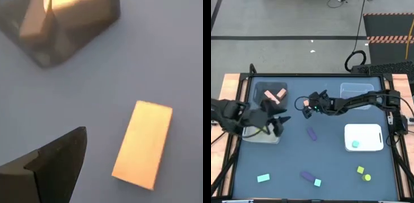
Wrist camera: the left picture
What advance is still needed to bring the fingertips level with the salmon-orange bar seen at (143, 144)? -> Roughly 1.6 centimeters.
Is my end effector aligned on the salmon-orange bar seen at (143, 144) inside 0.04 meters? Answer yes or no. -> yes
